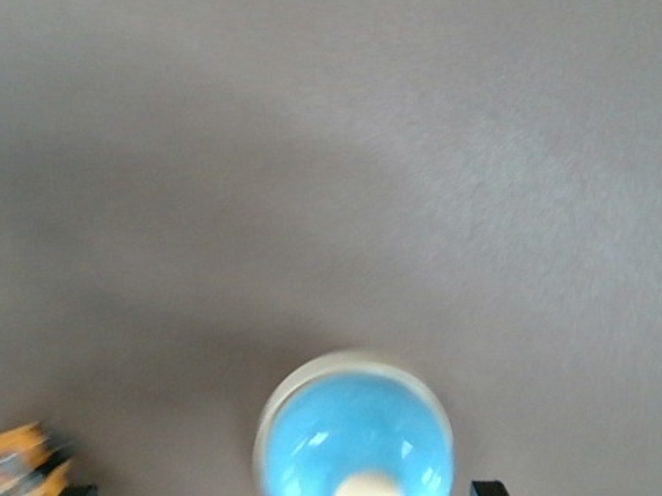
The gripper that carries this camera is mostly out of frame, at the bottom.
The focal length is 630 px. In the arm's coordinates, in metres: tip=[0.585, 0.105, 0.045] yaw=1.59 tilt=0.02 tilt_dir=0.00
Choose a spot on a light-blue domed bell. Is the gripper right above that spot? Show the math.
Light-blue domed bell: pixel (352, 452)
Going straight down, the gripper lands at: (288, 458)
Offset right in the picture ≈ 0.018 m
Offset up in the picture ≈ 0.004 m
Picture right, in the arm's axes = (cos(yaw), sin(yaw)) = (cos(1.59), sin(1.59)) = (-0.019, 1.000)
Picture up, in the arm's axes = (-sin(yaw), cos(yaw)) = (-1.000, -0.019)
Move = offset right × picture right + offset up × picture up = 0.018 × (-0.019, 1.000) + 0.004 × (-1.000, -0.019) = (-0.004, 0.018) m
Goal = tip + move = (0.585, 0.105) + (-0.004, 0.018) = (0.581, 0.123) m
Length of the move = √((-0.004)² + 0.018²) = 0.018 m
Lined up (within 0.02 m)? 0.018 < 0.02, so yes
